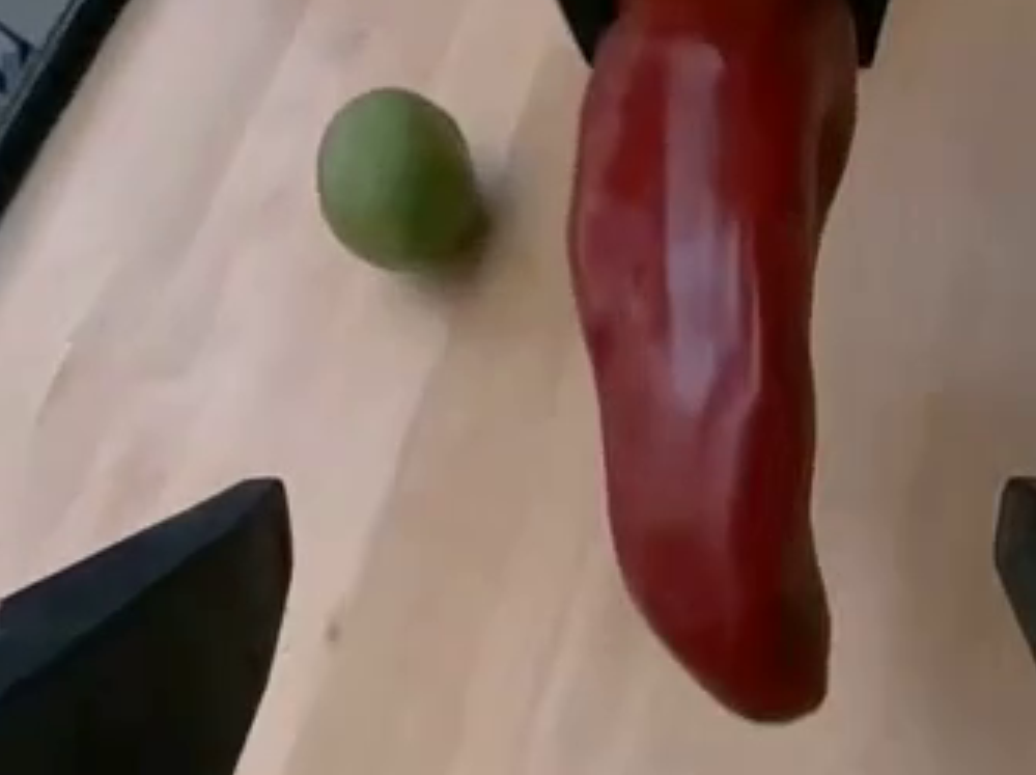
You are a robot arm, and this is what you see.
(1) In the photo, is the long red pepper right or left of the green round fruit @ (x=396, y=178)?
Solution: right
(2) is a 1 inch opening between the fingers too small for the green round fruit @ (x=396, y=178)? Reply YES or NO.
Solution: YES
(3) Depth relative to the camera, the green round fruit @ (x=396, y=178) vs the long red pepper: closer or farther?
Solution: farther
